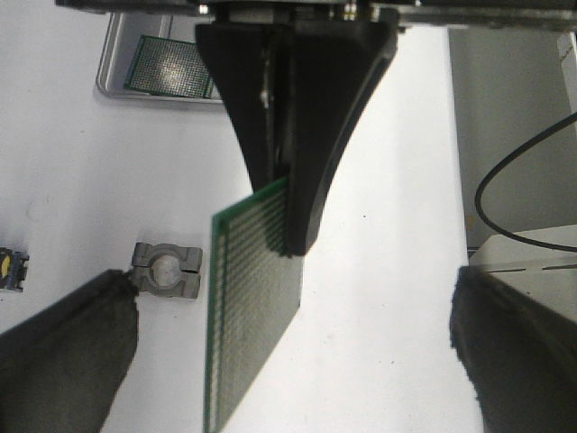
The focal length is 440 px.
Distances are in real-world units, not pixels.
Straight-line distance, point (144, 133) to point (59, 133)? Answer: 7.4 centimetres
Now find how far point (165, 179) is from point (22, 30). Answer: 21.4 centimetres
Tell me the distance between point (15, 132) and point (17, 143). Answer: 1.2 centimetres
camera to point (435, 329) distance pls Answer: 34.1 centimetres
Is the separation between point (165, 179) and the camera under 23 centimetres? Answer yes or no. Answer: No
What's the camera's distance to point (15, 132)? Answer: 39.2 centimetres
